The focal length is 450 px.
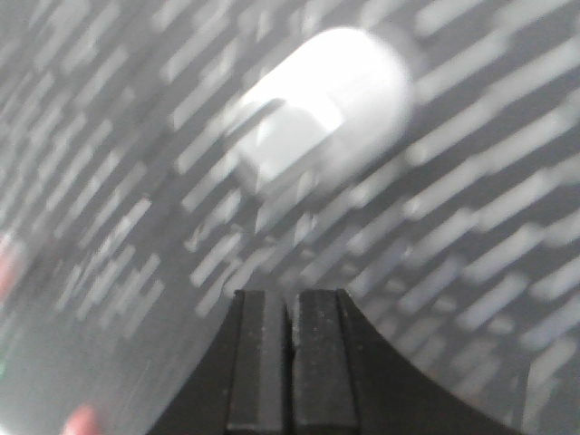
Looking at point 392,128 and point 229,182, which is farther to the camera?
point 229,182

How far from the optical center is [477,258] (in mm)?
151

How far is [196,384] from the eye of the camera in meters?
0.077

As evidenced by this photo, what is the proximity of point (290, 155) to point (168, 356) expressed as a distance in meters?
0.138

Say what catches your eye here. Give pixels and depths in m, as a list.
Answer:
- blurred white knob (322, 103): 0.131 m

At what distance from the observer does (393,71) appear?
13.6 cm

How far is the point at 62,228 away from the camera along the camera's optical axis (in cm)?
22.0

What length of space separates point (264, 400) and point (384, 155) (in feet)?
0.343

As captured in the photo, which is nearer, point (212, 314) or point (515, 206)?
point (515, 206)

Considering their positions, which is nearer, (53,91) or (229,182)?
(229,182)

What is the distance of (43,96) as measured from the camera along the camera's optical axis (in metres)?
0.209

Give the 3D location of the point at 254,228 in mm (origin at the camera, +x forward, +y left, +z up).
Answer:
(186, 15, -11)

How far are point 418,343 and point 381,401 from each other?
0.112 meters

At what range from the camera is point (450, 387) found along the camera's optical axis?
0.173m

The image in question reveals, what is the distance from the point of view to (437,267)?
158 mm

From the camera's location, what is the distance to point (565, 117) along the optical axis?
0.128 m

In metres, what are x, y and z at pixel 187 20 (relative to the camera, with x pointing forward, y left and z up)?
(0.170, 0.038, 0.069)

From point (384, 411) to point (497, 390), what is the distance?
0.394 ft
